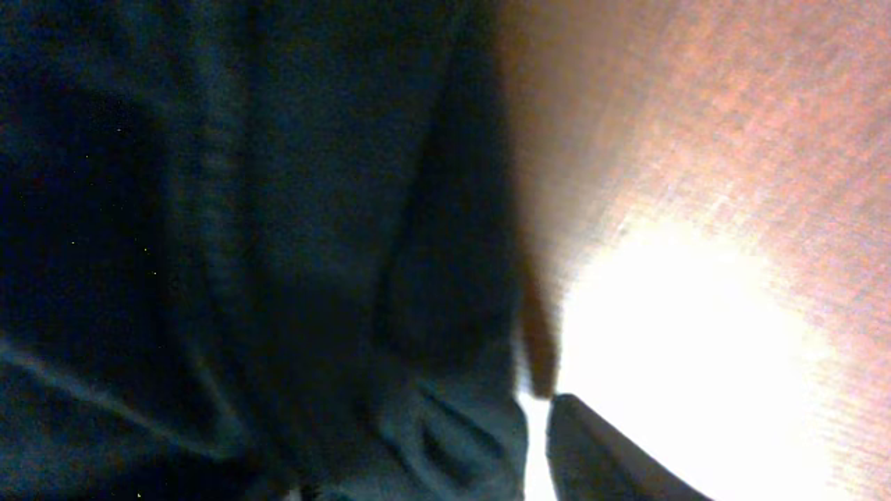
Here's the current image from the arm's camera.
Question: wrist cam: the dark fabric @ x=258, y=284 above or below the jaws' center line, how far
Give it in centimetres.
Answer: up 2.9

Question: do i go right to grab the dark fabric @ x=258, y=284? Reply YES or NO.
Answer: NO

